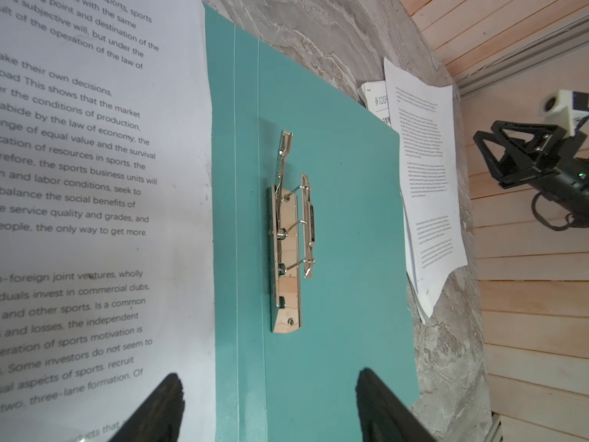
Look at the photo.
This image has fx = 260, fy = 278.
the clip at <288, 260> ahead of fingertips along the approach axis: 0.10 meters
